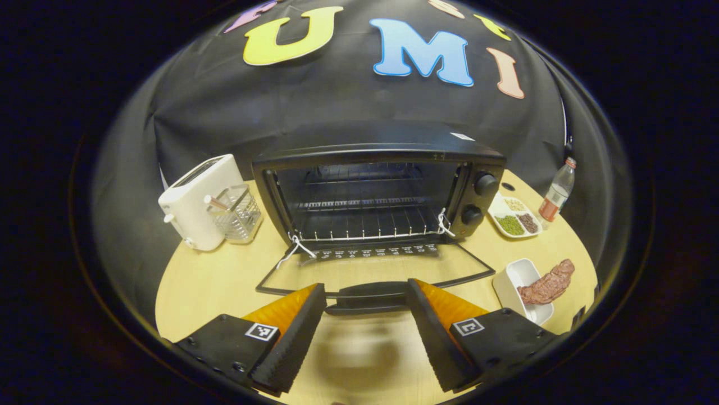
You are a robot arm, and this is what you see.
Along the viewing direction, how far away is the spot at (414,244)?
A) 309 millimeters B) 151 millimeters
A
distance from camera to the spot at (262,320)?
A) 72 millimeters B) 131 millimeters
A
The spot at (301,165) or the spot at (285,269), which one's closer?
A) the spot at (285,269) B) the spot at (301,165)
B
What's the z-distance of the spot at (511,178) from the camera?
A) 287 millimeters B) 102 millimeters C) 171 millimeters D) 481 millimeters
D
